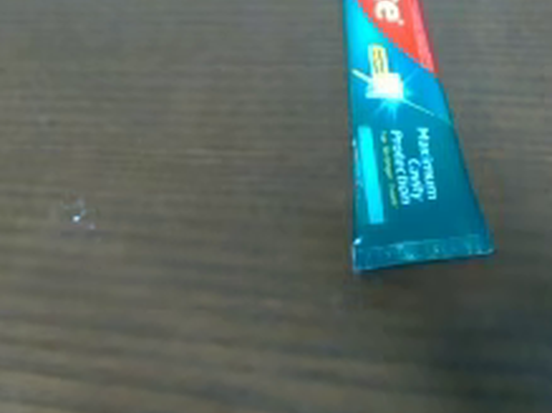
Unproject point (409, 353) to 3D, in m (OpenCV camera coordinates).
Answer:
(0.032, 0.035, 0.190)

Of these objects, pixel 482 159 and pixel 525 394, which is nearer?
pixel 525 394

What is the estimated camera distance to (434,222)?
7.85 inches

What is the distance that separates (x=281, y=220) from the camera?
0.714 ft

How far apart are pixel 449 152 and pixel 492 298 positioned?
40mm

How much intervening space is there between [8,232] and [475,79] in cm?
13.5

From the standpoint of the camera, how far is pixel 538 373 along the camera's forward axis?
0.181 m

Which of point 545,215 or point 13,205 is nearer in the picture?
point 545,215

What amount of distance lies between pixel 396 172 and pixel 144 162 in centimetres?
7.3

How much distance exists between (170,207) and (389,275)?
0.064m

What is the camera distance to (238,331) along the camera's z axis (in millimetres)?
203

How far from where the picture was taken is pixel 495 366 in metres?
0.183

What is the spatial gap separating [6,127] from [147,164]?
4.8 cm

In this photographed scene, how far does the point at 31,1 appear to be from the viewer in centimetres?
28.3

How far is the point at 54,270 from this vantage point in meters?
0.223

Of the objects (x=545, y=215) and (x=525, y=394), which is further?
(x=545, y=215)

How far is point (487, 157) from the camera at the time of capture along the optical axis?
216mm

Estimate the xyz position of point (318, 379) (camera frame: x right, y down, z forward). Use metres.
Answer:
(0.010, 0.041, 0.191)

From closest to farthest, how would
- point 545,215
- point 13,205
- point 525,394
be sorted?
point 525,394
point 545,215
point 13,205

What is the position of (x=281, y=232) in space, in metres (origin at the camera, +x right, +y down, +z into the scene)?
(0.002, 0.007, 0.216)

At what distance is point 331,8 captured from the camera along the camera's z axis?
25.6 centimetres

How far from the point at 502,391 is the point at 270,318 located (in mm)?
59

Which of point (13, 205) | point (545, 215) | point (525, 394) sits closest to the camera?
point (525, 394)
